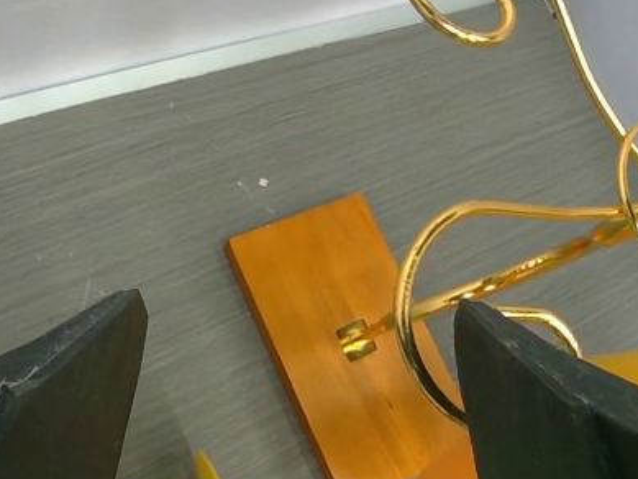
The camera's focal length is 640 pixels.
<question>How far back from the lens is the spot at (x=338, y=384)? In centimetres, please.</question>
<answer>46.5 cm.</answer>
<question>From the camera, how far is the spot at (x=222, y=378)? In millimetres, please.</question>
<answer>460 mm.</answer>
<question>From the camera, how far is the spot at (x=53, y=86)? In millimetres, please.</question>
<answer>488 mm.</answer>
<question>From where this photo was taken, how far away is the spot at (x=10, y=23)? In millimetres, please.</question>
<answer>416 mm.</answer>
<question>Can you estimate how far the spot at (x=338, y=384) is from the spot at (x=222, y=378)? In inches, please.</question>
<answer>3.3 in.</answer>
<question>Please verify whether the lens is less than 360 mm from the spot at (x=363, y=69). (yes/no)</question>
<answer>No.</answer>
